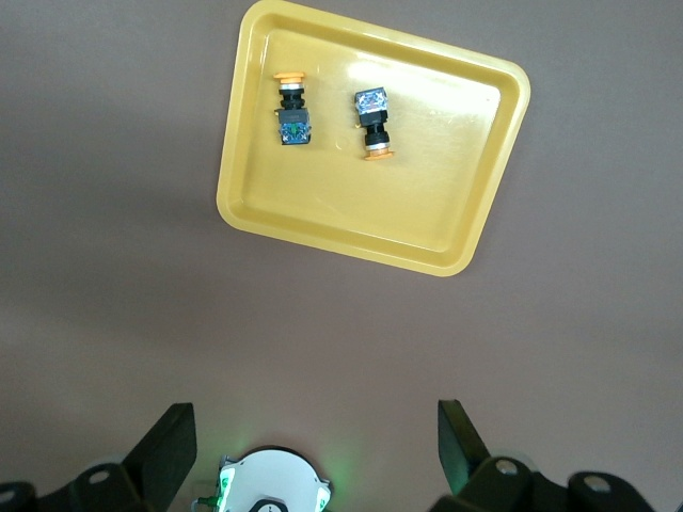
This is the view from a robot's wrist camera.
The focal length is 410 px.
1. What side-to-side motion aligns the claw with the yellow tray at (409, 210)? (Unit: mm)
100 millimeters right.
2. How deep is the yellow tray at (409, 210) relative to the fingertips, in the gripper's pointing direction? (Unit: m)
0.387 meters.
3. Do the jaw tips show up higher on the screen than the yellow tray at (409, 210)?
No.
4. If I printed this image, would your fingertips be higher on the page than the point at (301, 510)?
Yes.
